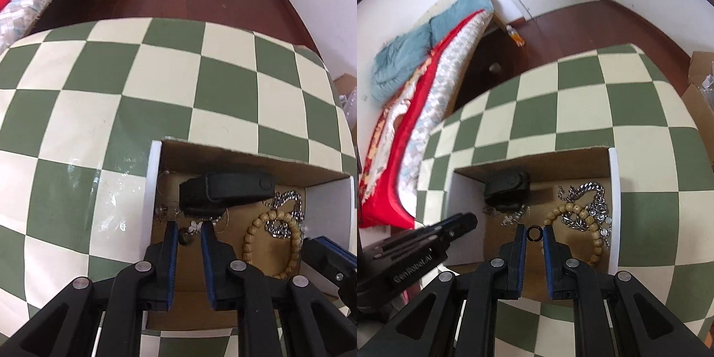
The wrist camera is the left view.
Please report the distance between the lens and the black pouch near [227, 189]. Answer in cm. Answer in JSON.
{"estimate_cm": 13.5}

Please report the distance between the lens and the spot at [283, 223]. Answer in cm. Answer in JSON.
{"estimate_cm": 18.8}

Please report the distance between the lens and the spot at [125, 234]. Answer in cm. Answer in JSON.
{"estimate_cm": 16.8}

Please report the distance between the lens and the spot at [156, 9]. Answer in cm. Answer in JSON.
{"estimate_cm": 72.9}

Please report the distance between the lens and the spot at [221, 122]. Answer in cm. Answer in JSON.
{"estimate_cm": 19.7}

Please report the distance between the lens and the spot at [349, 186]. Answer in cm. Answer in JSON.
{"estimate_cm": 13.4}

